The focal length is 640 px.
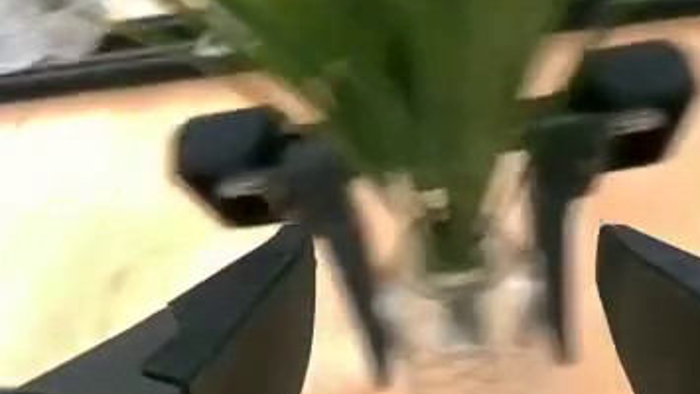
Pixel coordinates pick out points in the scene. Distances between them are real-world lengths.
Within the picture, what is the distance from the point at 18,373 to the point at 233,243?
5.11 inches

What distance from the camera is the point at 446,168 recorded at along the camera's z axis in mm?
168

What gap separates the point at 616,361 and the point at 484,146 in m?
0.18

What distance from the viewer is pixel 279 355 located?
0.282ft

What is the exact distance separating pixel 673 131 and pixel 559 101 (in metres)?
0.04

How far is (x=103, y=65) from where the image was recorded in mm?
521

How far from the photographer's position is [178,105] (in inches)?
19.53

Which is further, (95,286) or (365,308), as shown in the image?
(95,286)

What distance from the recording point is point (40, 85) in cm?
52.9

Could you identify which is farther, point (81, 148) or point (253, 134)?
point (81, 148)

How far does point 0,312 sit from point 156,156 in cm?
13.5

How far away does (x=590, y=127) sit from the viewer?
20.2 cm

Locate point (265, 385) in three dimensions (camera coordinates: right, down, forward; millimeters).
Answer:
(-10, 23, 81)

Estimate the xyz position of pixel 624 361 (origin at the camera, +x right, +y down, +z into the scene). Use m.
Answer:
(0.042, 0.025, 0.096)

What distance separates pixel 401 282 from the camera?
0.685 ft

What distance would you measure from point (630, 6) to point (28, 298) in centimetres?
44.9

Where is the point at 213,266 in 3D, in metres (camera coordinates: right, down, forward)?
(-0.078, 0.040, 0.383)

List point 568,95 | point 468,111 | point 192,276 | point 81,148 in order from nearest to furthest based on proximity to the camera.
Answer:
point 468,111 → point 568,95 → point 192,276 → point 81,148

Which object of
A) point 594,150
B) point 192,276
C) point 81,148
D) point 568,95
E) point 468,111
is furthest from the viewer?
point 81,148

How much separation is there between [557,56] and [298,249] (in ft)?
1.32

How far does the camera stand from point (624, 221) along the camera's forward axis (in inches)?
13.57

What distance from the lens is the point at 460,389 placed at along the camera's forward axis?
222mm

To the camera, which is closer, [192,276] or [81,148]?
[192,276]
